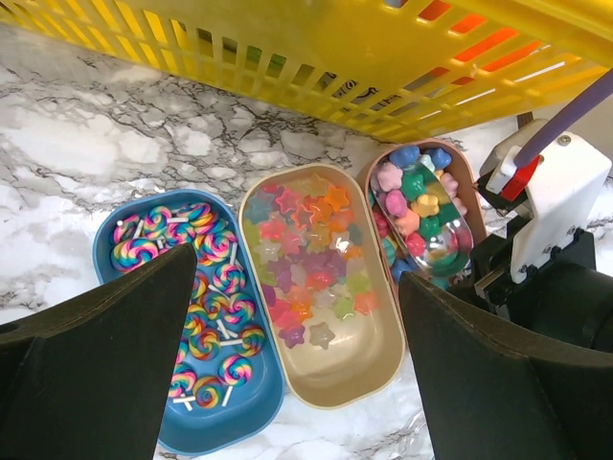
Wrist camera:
Which way is the blue tray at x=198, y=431, left or right of the gripper jaws?
Left
Tell me the sideways offset of the shiny metal scoop relative to the end effector.
5.1 inches right
How far forward must the end effector still travel before its fingertips draw level with the shiny metal scoop?
4.6 inches
